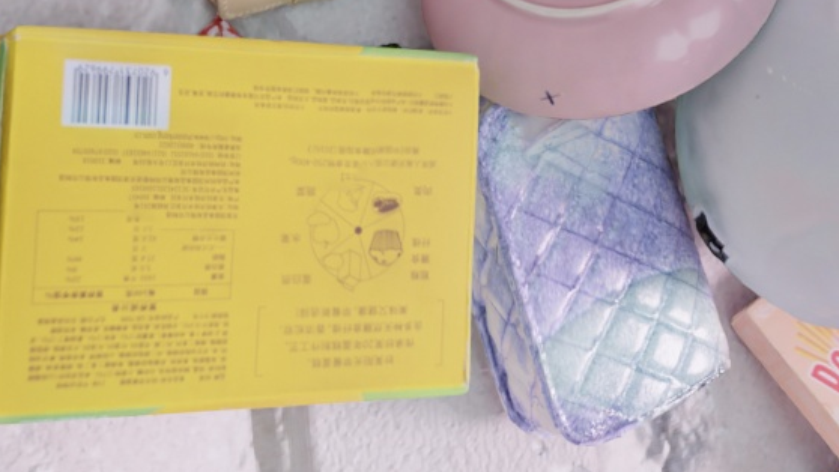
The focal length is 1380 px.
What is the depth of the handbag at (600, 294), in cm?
74.1
